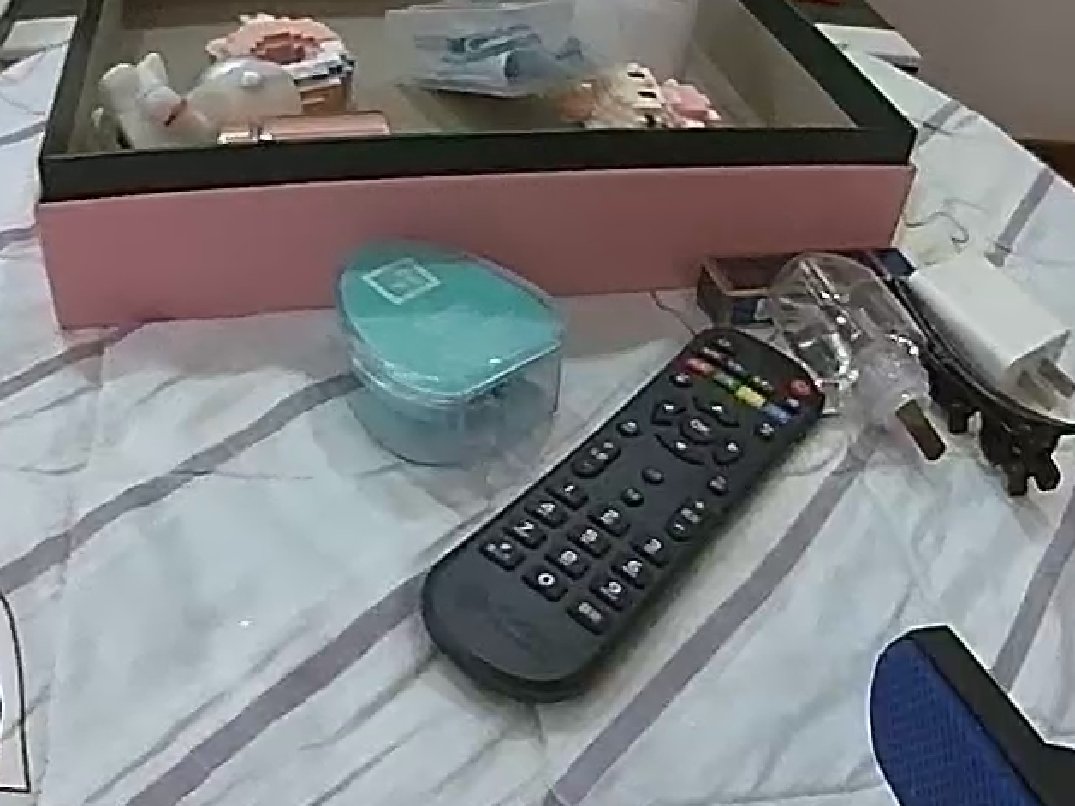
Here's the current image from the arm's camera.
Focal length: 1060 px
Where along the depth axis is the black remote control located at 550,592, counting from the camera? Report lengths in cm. 23.6 cm
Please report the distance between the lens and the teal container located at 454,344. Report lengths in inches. 10.9 in
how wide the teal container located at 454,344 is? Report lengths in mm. 55 mm
